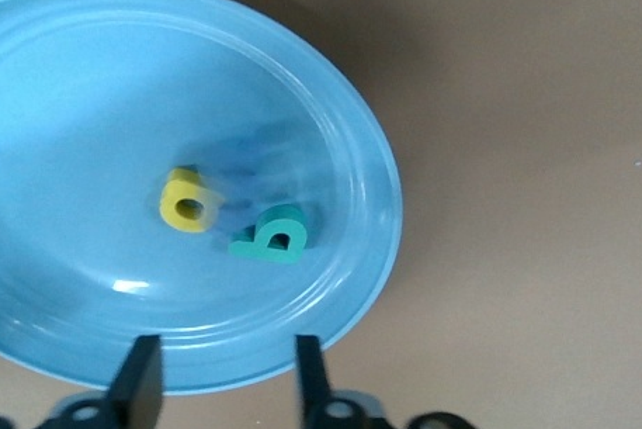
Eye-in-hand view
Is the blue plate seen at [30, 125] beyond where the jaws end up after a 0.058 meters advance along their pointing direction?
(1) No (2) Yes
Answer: (1)
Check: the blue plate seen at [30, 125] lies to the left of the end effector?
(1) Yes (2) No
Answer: (1)
